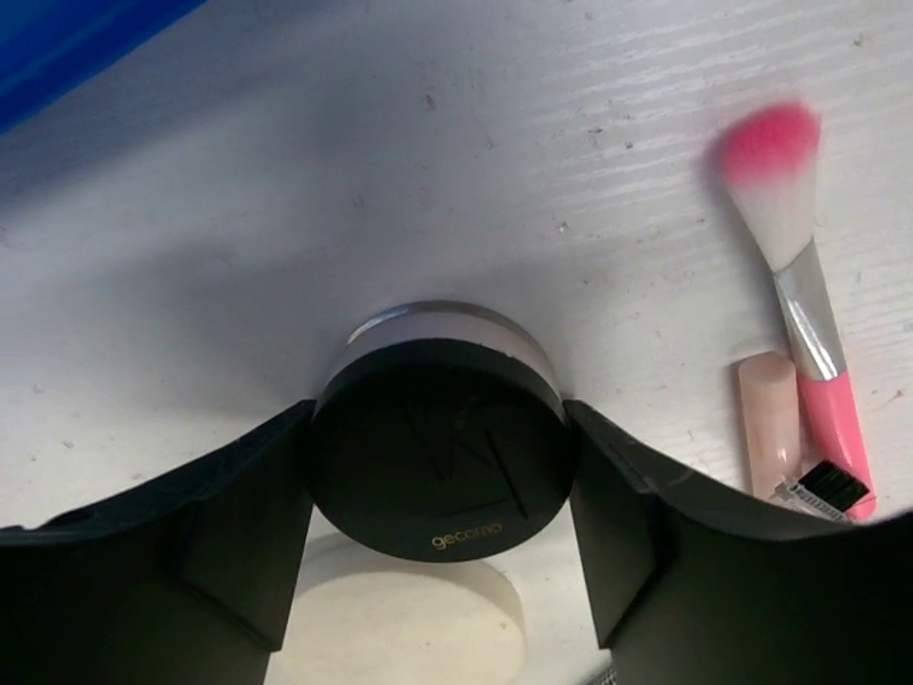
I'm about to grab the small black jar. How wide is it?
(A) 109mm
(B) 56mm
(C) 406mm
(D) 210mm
B
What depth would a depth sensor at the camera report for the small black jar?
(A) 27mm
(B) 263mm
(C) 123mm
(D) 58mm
C
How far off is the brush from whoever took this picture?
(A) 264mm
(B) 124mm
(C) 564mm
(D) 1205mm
B
